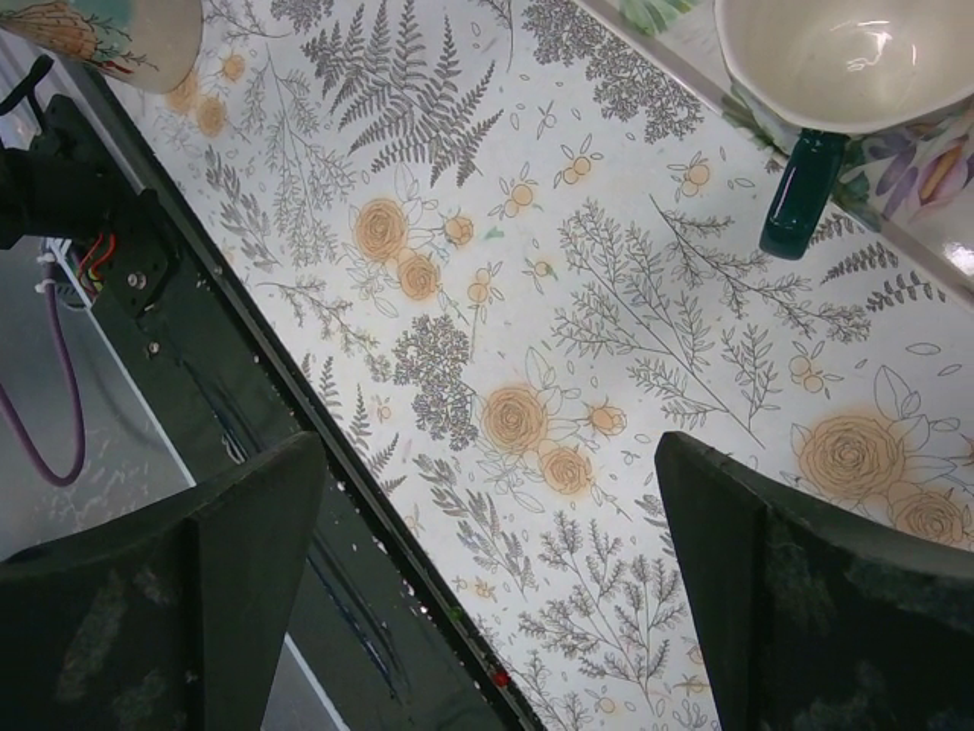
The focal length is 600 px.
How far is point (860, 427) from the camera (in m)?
0.274
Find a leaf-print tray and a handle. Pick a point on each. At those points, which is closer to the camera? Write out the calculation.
Leaf-print tray: pixel (907, 175), depth ~ 25.3 cm
Handle: pixel (810, 175), depth ~ 18.4 cm
Compare the depths: 18.4 < 25.3
Answer: handle
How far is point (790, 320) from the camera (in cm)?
28.3
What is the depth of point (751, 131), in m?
0.281
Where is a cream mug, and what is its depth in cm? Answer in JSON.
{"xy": [830, 72], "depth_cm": 26.1}
